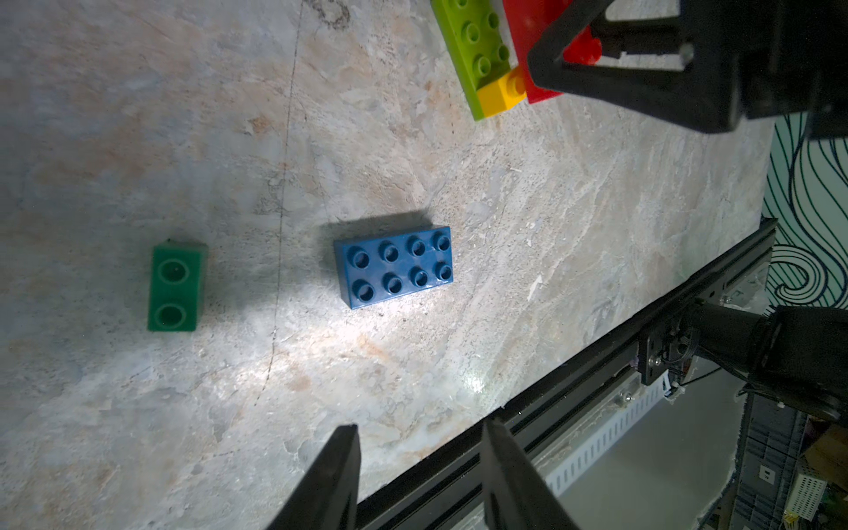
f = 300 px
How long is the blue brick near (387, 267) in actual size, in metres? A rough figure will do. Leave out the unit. 0.06
